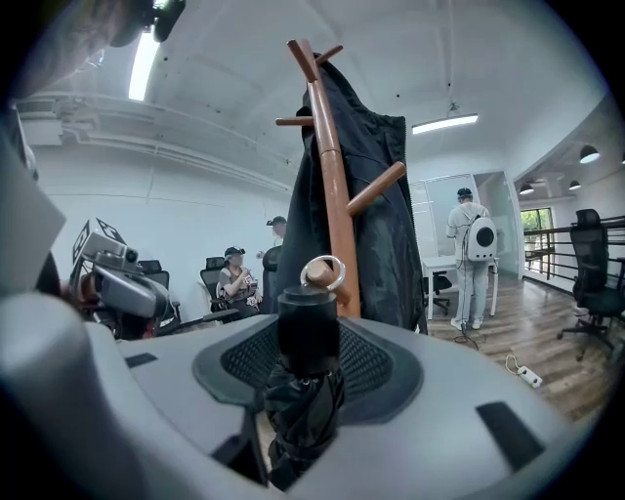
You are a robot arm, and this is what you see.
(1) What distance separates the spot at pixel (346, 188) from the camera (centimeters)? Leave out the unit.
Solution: 19.2
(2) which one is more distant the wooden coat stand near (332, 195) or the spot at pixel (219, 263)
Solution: spot at pixel (219, 263)
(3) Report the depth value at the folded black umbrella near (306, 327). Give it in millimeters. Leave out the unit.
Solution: 85
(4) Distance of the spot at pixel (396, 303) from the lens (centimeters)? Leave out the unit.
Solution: 17.3
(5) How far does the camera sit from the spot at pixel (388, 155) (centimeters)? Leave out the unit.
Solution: 22.6
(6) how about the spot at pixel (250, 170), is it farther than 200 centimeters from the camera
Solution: Yes.
